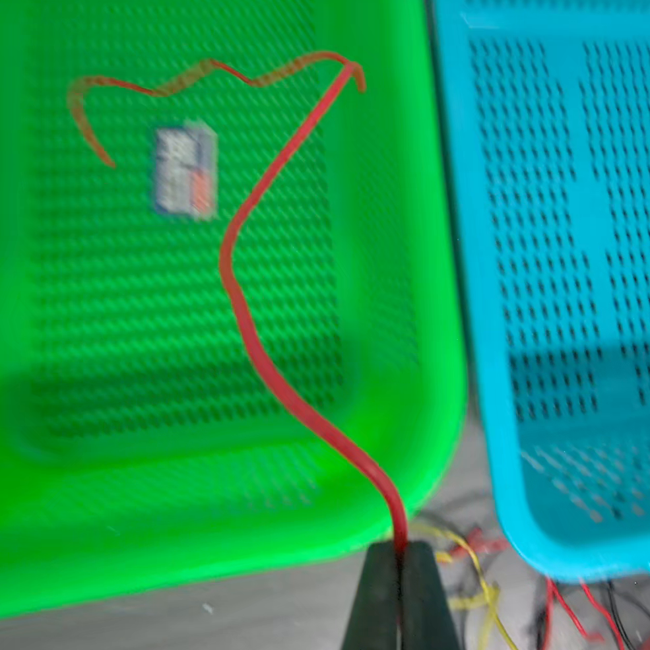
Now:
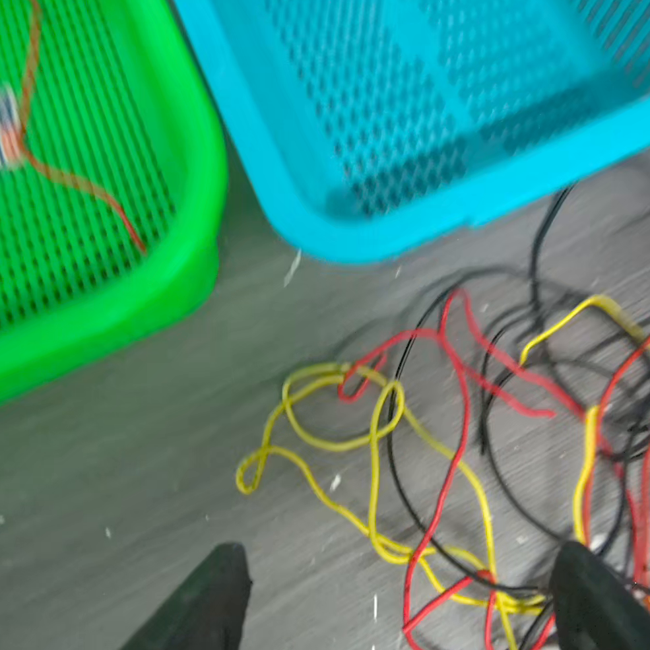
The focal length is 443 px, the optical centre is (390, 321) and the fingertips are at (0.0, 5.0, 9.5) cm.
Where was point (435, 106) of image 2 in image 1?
[589, 305]
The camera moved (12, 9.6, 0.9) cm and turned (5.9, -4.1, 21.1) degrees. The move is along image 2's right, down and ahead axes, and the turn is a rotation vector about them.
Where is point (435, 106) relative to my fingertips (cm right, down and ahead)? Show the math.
In image 1: (589, 305)
Lens distortion: small
Without the rotation = (589, 305) rotated by (-5.9, 4.1, -21.1) degrees = (615, 271)
Disparity in x = 615 − 435 = 180 px
Pixels from centre = 615 − 390 = 225 px
Depth = (focal length × move right − pixels from centre × move ahead) ÷ disparity = (443 × 12 − 225 × 0.9) ÷ 180 = (5316 − 202.5) ÷ 180 = 5113.5 ÷ 180 = 28.4 cm
Right of the camera ≈ 2.8 cm
Down from the camera ≈ -12.9 cm
Offset = (right, down, depth) − fingertips = (2.8, -12.9, 28.4) − (0.0, 5.0, 9.5) = (2.8, -17.9, 18.9) cm
Between the fingers? no
